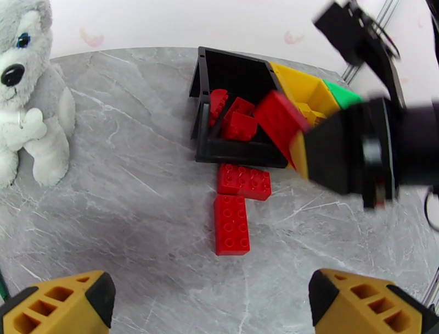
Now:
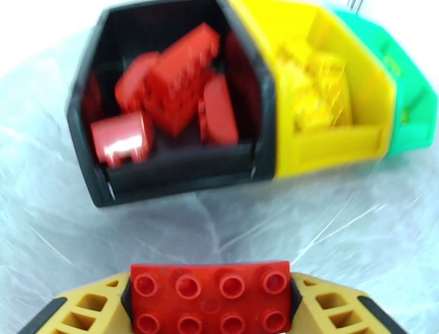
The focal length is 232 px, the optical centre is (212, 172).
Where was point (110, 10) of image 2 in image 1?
[205, 49]
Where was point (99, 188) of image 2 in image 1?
[205, 146]
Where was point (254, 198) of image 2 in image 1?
[271, 179]
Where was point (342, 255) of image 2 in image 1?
[317, 221]
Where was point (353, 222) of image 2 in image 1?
[324, 205]
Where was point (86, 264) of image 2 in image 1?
[170, 195]
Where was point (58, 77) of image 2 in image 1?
[142, 78]
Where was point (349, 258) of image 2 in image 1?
[322, 224]
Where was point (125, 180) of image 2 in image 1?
[219, 146]
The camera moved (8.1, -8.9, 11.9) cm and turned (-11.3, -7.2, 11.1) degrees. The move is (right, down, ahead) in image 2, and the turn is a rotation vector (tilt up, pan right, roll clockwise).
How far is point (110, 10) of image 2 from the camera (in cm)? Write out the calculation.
In image 1: (205, 49)
Lens distortion: too large to triangulate
Estimated depth: about 15.4 cm
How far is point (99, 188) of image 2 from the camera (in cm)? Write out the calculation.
In image 1: (205, 146)
Lens distortion: too large to triangulate
Estimated depth: about 12.5 cm
